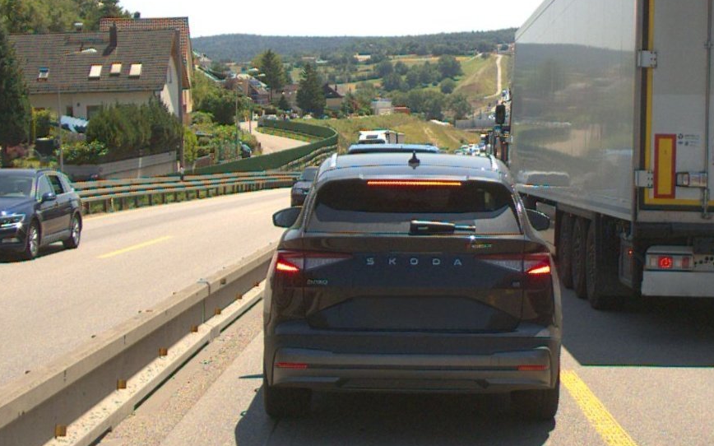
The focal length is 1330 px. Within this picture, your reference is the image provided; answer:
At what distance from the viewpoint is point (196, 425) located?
26.7ft

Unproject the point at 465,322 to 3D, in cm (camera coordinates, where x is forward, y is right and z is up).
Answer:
(730, 60, -52)

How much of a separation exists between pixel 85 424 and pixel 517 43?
18.8 meters

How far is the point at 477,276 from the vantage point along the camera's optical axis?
724cm

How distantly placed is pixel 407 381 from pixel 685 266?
5.22m

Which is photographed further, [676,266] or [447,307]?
[676,266]

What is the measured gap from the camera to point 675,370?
33.7ft

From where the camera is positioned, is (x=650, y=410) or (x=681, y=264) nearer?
(x=650, y=410)

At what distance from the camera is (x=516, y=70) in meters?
25.3

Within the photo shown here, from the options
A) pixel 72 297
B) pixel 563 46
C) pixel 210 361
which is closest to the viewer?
pixel 210 361

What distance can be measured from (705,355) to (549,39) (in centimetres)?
932

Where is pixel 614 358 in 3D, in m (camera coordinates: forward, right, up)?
(10.92, 2.13, -1.07)

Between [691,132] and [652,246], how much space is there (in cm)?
106

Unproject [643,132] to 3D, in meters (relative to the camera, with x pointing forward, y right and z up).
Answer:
(11.79, 2.58, 0.77)

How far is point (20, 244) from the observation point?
2269cm

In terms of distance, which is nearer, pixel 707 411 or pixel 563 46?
pixel 707 411

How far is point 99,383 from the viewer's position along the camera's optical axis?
7.88 metres

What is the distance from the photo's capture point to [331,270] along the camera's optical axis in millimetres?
7256

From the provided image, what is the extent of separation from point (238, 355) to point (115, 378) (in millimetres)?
2808

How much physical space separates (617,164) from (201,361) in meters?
4.93

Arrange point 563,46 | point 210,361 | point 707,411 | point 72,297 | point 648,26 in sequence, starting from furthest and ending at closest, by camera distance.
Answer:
point 563,46, point 72,297, point 648,26, point 210,361, point 707,411

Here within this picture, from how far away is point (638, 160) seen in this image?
11.8 meters

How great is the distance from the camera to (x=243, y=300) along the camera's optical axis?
1444 cm
